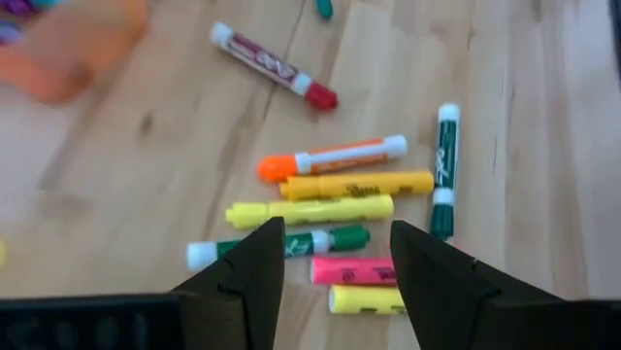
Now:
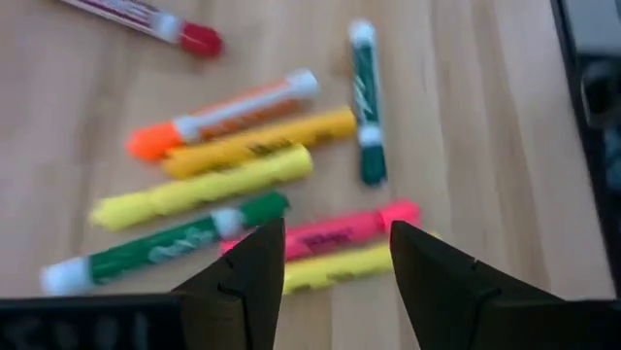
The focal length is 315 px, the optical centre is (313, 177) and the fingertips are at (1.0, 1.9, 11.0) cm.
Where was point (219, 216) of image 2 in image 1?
[315, 235]
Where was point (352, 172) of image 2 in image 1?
[425, 223]
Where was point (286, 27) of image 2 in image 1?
[387, 97]
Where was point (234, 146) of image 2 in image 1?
[335, 182]
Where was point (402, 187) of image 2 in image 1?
[464, 245]
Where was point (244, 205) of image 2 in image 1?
[335, 231]
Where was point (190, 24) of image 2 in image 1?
[316, 84]
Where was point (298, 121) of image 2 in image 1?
[387, 173]
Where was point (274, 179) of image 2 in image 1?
[361, 215]
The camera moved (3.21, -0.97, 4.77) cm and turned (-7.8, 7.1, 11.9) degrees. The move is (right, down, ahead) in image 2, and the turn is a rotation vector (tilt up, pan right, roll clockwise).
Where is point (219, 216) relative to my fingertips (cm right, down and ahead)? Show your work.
In image 1: (315, 235)
Lens distortion: small
With the camera's turn undone = (315, 235) rotated by (7.8, -7.1, -11.9) degrees = (284, 194)
Disparity in x = 284 - 219 = 65 px
Pixels from centre = 284 - 313 = -29 px
Depth = (focal length × move right - pixels from centre × move ahead) / disparity = (315 × 3.21 - (-29) × 4.77) / 65 = (1011.15 - (-138.33)) / 65 = 1149.48 / 65 = 17.7 cm
Right of the camera = (x - centre x) × depth / focal length = (219 - 313) × 17.7 / 315 = -5.3 cm
Down from the camera = (y - centre y) × depth / focal length = (216 - 177) × 17.7 / 315 = 2.2 cm
From the fingertips = (right, down, depth) - fingertips = (-5.3, 2.2, 17.7) - (1.0, 1.9, 11.0) = (-6.3, 0.3, 6.7) cm
Would closing now pinch that exact spot? no
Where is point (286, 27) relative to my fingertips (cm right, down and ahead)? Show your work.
In image 1: (387, 97)
Lens distortion: small
With the camera's turn undone = (387, 97) rotated by (7.8, -7.1, -11.9) degrees = (327, 41)
Disparity in x = 327 - 286 = 41 px
Pixels from centre = 327 - 313 = 14 px
Depth = (focal length × move right - pixels from centre × move ahead) / disparity = (315 × 3.21 - 14 × 4.77) / 41 = (1011.15 - 66.78) / 41 = 944.37 / 41 = 23.0 cm
Right of the camera = (x - centre x) × depth / focal length = (286 - 313) × 23.0 / 315 = -2.0 cm
Down from the camera = (y - centre y) × depth / focal length = (27 - 177) × 23.0 / 315 = -11.0 cm
From the fingertips = (right, down, depth) - fingertips = (-2.0, -11.0, 23.0) - (1.0, 1.9, 11.0) = (-3.0, -12.9, 12.0) cm
Would closing now pinch that exact spot? no
